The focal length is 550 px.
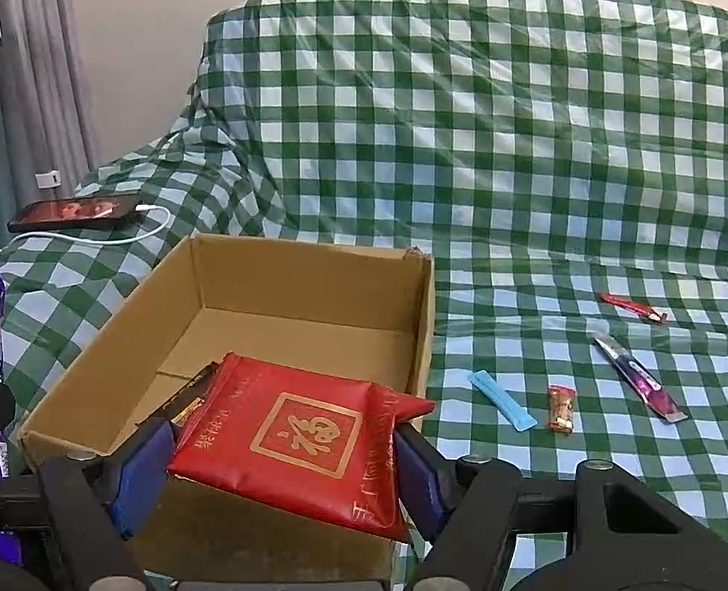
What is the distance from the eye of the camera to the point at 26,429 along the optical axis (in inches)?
13.19

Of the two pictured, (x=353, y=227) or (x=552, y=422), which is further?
(x=353, y=227)

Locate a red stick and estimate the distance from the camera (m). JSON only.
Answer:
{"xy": [632, 306], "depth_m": 0.706}

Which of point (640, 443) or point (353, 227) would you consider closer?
point (640, 443)

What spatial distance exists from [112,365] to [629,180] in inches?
28.92

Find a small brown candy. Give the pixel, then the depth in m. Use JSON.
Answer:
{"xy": [562, 410], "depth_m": 0.539}

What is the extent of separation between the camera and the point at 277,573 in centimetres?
33.9

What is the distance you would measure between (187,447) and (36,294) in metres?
0.396

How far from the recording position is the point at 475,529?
7.3 centimetres

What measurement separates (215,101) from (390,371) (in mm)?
519

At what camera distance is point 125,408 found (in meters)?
0.481

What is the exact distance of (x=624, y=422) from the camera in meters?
0.532

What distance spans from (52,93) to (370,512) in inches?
44.83

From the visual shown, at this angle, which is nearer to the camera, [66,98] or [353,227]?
[353,227]

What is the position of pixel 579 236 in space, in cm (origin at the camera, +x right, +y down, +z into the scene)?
(33.4, -9.0, 79.9)

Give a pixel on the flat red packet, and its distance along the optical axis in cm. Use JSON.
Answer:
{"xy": [311, 441], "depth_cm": 13.9}

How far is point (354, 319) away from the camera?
0.633m

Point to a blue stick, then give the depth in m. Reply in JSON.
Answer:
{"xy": [500, 398], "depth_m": 0.572}

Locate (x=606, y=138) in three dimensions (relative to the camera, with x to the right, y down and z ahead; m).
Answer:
(0.369, -0.231, 0.744)

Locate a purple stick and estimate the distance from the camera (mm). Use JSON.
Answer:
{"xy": [638, 376], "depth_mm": 577}

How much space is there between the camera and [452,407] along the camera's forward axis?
0.566m

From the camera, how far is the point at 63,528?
2.50 inches
